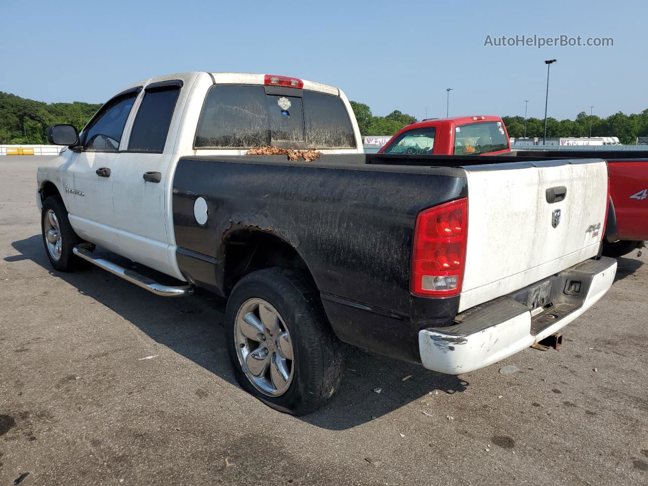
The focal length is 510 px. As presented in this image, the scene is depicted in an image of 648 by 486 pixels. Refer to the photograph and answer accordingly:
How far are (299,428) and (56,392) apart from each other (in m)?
1.60

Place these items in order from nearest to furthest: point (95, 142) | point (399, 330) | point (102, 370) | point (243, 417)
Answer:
1. point (399, 330)
2. point (243, 417)
3. point (102, 370)
4. point (95, 142)

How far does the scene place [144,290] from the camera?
5.36 m

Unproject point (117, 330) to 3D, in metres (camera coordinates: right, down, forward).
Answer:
(-1.72, 0.73, 4.22)

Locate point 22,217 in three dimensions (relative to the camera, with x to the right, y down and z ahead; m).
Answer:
(-5.85, -0.50, 9.82)

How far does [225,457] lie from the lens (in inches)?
101

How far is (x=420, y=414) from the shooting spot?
9.88 feet

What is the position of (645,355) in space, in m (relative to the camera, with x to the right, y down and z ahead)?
(2.44, 0.85, 3.84)

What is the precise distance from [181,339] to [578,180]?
10.0ft

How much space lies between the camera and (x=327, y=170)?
104 inches

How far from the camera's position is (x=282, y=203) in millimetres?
2795

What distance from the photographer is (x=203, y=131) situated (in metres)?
3.81

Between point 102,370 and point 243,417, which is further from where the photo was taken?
point 102,370

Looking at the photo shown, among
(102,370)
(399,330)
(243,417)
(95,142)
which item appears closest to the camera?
(399,330)

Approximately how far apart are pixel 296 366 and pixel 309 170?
1.08 meters

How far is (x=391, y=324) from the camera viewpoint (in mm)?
2367

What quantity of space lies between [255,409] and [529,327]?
5.32 ft

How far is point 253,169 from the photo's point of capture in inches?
121

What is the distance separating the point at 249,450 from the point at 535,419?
5.42 ft

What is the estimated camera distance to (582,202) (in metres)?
3.02

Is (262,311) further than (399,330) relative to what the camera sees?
Yes

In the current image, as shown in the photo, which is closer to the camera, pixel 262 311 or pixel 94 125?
pixel 262 311

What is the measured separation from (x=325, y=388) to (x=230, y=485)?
0.71m
